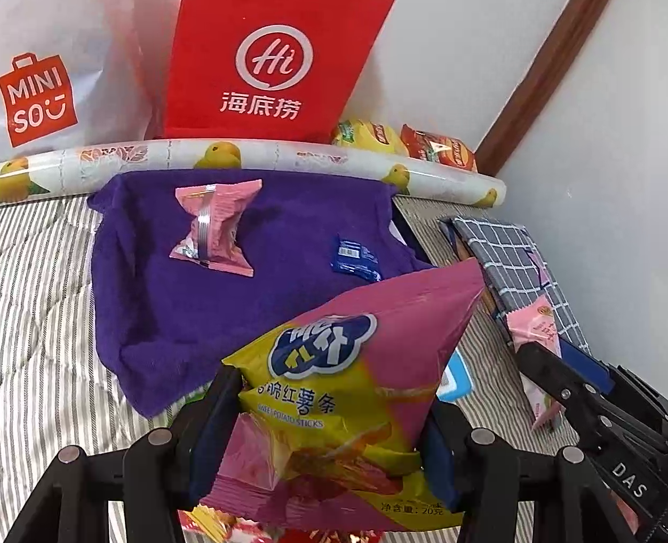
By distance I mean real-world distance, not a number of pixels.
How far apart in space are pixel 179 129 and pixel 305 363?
0.36m

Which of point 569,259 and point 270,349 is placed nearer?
point 270,349

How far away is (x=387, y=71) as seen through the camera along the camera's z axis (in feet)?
1.62

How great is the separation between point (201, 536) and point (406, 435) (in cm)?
18.8

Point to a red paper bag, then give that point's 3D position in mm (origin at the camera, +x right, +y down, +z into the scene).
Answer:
(271, 50), at (-64, -242, 294)

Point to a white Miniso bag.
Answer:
(44, 55)

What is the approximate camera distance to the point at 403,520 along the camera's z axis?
82 mm

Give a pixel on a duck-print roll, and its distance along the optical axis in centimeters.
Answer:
[230,158], 33.2 centimeters

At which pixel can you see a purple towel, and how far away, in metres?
[230,285], 0.289 metres

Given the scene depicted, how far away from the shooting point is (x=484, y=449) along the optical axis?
2.64 inches

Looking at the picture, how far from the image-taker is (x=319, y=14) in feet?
0.90

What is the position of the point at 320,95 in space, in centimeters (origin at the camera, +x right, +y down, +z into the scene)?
(-1.4, -21.8, 36.5)

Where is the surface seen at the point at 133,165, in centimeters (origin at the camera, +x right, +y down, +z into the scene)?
(-20.6, -11.3, 28.3)

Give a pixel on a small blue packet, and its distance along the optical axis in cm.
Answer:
(355, 258), 35.0 cm

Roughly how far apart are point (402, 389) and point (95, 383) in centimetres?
23.6

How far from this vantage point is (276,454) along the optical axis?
0.09 m

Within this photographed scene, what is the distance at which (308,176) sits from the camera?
38.8 centimetres

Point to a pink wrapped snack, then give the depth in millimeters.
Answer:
[213,227], 260 millimeters

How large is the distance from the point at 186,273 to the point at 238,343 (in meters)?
0.10

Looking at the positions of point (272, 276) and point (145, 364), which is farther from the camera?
point (272, 276)

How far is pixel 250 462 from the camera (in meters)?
0.10

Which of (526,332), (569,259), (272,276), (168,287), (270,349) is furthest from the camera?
(569,259)

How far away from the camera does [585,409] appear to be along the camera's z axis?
0.358ft
